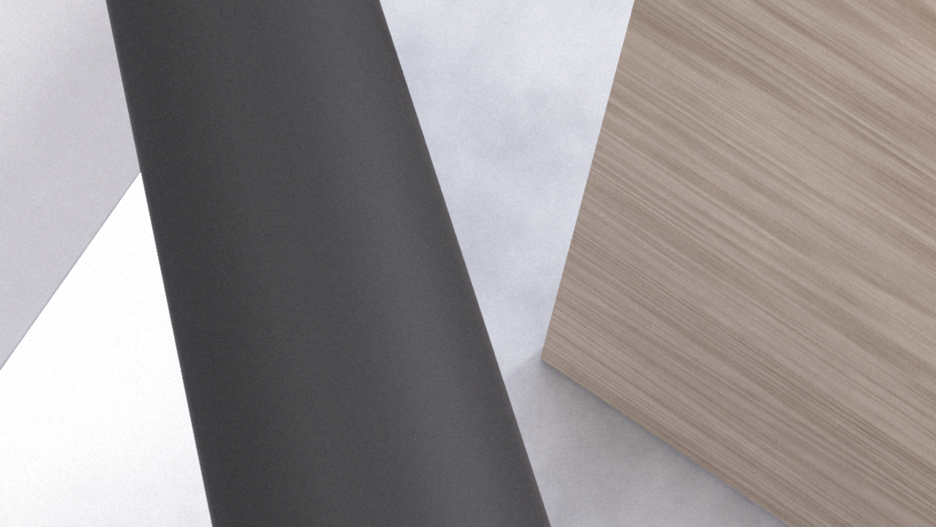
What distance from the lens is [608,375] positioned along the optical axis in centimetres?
88.7

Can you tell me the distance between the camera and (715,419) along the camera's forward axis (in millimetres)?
820

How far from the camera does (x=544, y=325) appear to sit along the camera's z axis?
97.1 centimetres

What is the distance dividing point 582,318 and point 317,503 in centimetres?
55.0

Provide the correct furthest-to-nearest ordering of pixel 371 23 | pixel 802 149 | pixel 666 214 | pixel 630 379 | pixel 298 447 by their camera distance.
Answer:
1. pixel 630 379
2. pixel 666 214
3. pixel 802 149
4. pixel 371 23
5. pixel 298 447

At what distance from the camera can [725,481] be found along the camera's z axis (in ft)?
3.09

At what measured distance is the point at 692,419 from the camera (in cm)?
85.5

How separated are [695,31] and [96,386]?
1.982ft

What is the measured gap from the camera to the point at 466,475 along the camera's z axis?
268mm

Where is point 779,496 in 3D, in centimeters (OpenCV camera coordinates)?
(16.1, 12.0, 88.9)

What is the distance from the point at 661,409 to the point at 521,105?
216 mm

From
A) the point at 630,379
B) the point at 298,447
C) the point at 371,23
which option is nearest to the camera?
the point at 298,447

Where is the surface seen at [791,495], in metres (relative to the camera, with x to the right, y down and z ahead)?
(0.163, 0.116, 0.866)

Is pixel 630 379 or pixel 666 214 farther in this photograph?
pixel 630 379

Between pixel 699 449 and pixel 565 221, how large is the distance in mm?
158

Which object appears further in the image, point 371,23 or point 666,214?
point 666,214

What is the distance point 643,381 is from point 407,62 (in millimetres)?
266

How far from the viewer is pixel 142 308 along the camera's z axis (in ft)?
3.19

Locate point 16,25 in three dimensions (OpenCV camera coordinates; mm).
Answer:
(-455, -239, 1738)

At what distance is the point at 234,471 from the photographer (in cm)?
27.7

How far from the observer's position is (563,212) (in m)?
0.99
